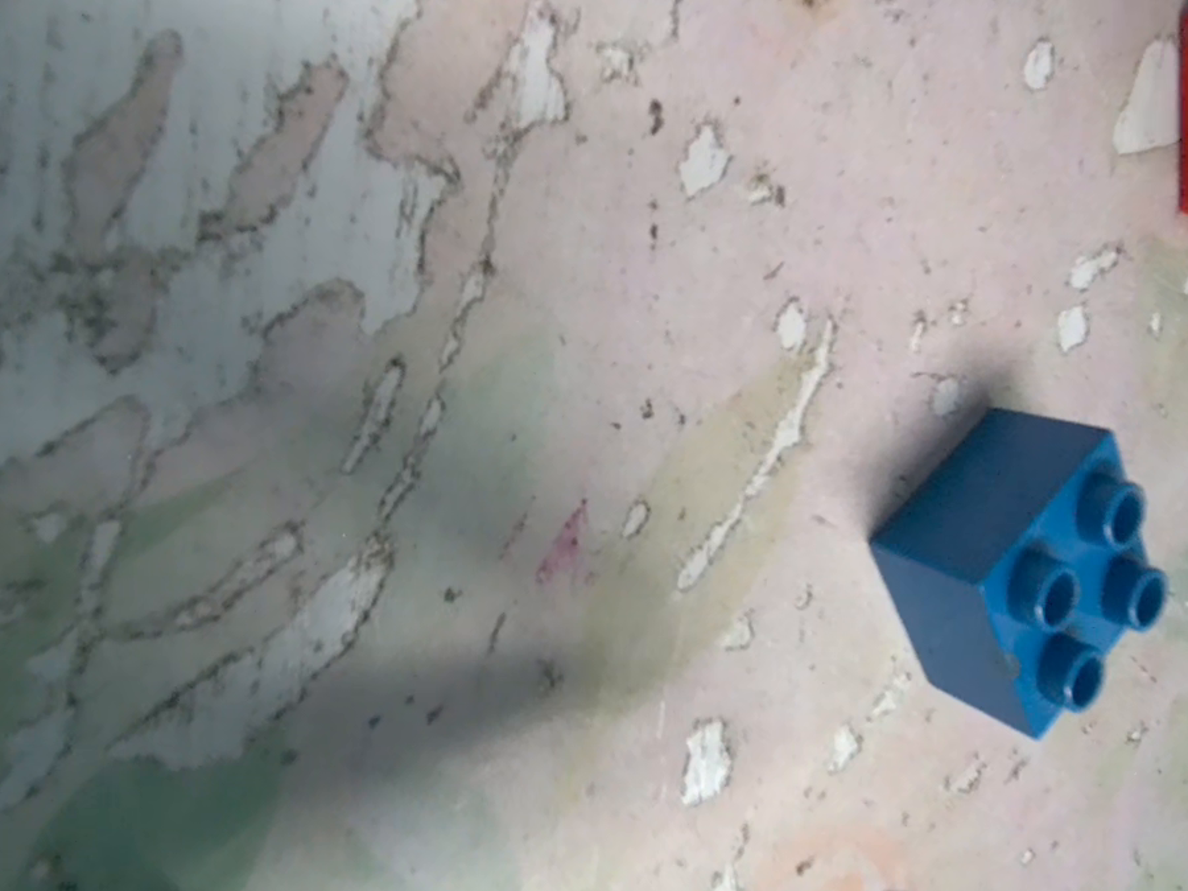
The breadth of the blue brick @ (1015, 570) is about 41 millimetres.
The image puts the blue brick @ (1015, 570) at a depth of 120 millimetres.
